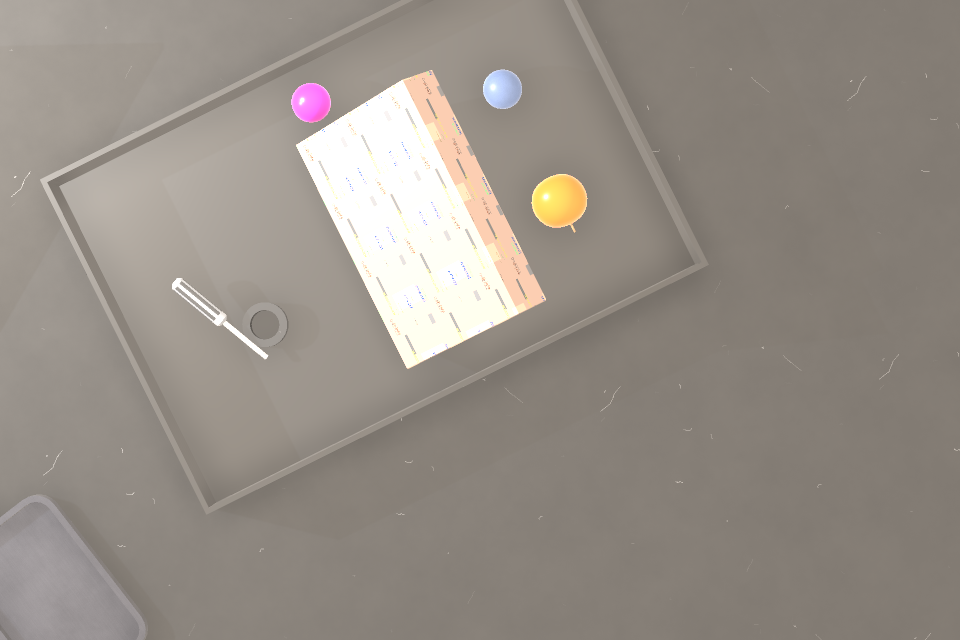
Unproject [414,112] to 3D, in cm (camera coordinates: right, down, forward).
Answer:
(-6.8, -21.5, 239.3)

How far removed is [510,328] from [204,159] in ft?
1.262

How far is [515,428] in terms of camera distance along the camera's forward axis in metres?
2.543

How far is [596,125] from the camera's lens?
254.1 centimetres

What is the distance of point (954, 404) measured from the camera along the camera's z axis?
2.544 m

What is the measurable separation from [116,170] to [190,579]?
18.01 inches

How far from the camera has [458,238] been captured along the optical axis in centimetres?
240.7

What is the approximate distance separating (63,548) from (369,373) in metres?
0.387

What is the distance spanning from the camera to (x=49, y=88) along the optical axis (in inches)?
100.11

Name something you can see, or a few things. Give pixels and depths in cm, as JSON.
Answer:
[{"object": "box", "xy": [420, 219], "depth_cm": 243.0}, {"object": "screwdriver", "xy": [209, 310], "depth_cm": 250.0}]

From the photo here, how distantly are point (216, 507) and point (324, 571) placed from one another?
0.154 metres

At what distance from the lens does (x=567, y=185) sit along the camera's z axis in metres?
2.486

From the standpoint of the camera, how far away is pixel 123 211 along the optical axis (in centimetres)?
253.9

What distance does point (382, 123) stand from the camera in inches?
95.36

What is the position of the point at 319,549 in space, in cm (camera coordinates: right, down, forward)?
(-17.7, 25.3, 254.2)
